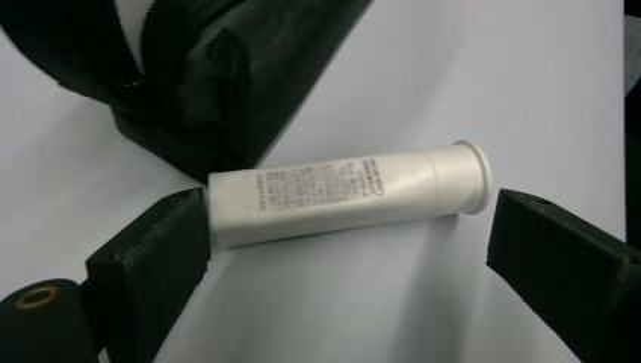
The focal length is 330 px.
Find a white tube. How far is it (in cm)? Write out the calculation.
Pixel: (343, 195)
Edge pixels: (344, 159), (353, 226)
Span in pixels = √((353 - 344)² + (226 - 159)²) = 68 px
Physical span ≈ 2.2 cm
Distance = focal length × physical span / span in pixels = 330 × 2.2 / 68 = 10.7 cm
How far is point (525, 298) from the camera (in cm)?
7.8
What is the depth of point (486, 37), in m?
0.18
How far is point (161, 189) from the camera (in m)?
0.12
